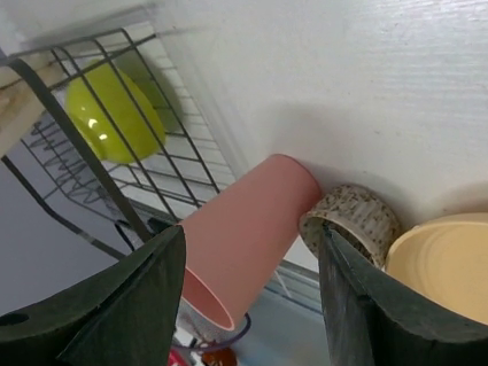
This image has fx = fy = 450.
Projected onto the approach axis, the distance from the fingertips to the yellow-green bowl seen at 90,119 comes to 9 inches.
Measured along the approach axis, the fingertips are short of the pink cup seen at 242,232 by 4 inches.
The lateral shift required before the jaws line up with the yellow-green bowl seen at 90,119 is 6 inches left.
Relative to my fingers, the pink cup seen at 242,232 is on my left.
